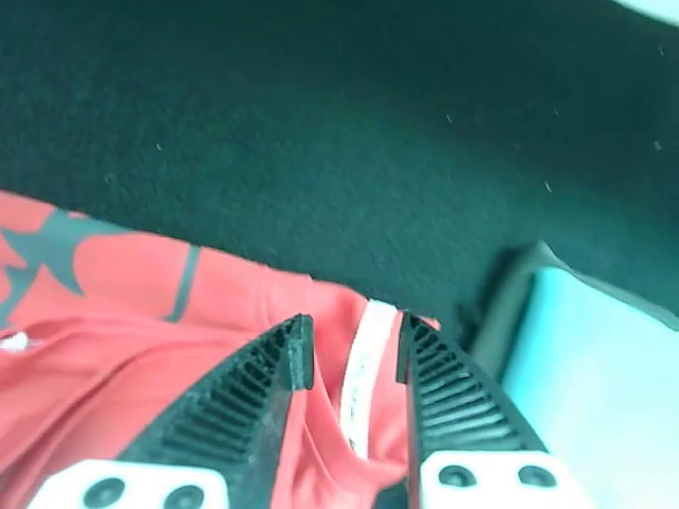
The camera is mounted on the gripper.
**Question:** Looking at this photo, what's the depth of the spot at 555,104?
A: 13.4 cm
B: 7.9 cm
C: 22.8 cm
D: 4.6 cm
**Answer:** C

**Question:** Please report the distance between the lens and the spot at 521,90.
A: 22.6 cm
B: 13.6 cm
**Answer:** A

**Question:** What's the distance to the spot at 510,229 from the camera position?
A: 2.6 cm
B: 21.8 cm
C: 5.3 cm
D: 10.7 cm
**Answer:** B

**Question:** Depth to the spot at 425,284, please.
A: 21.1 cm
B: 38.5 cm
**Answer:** A

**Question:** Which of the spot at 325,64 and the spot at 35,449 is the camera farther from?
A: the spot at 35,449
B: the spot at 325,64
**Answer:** B

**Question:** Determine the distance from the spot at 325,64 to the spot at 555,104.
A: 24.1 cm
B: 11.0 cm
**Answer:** B

